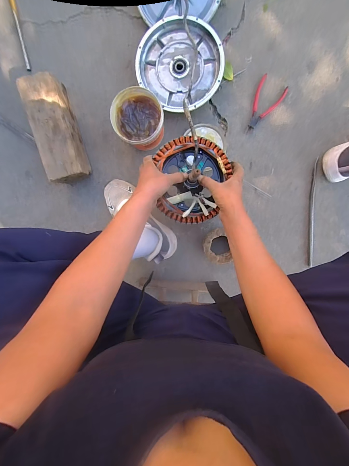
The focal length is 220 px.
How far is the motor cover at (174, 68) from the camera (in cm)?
58.2
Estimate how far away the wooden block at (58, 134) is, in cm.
61.0
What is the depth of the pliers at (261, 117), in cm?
59.7
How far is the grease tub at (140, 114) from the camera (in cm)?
58.4
